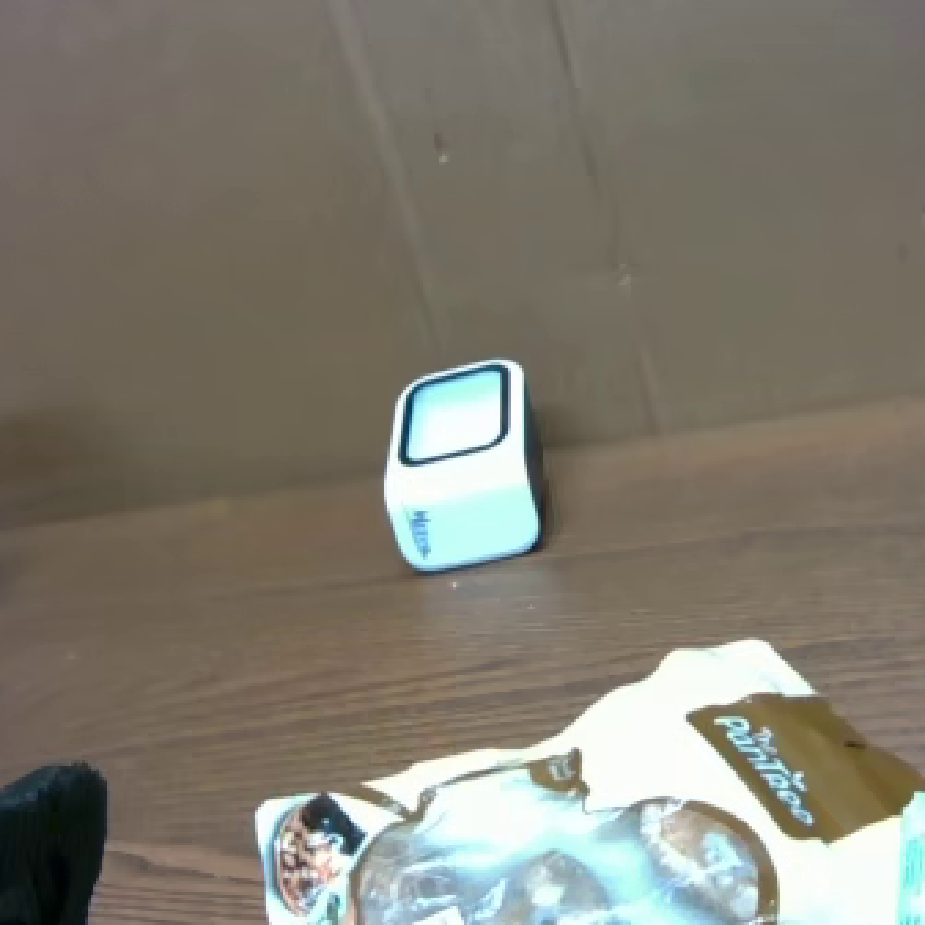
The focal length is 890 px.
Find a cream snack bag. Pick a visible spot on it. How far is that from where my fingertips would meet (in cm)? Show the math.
Where the fingertips would meet: at (533, 816), depth ≈ 9.5 cm
Cream snack bag: at (649, 852), depth ≈ 28.9 cm
Forward = object depth − fingertip depth = 28.9 − 9.5 = 19.4 cm
Right of the fingertips ≈ 3.7 cm
Down from the fingertips ≈ 8.3 cm
Total distance = √(forward² + right² + down²) = √(19.4² + 3.7² + 8.3²) = 21.4 cm
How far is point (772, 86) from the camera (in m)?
0.52
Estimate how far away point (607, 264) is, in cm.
60.2
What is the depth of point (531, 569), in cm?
52.4
